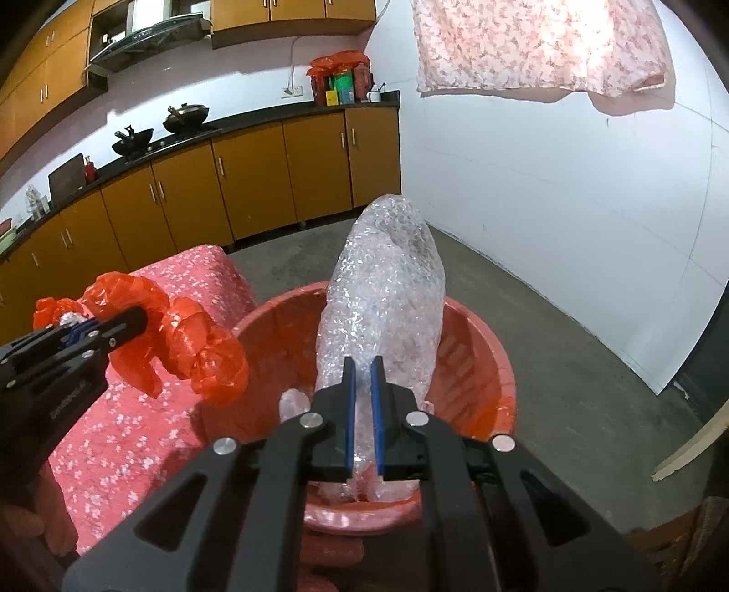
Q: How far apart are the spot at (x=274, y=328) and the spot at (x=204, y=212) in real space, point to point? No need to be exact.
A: 1.46m
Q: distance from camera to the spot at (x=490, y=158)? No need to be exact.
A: 1.06m
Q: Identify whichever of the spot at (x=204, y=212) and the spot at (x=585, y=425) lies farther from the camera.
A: the spot at (x=204, y=212)
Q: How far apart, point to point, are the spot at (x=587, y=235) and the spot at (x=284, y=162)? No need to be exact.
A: 1.55m
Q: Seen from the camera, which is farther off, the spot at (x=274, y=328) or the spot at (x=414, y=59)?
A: the spot at (x=414, y=59)
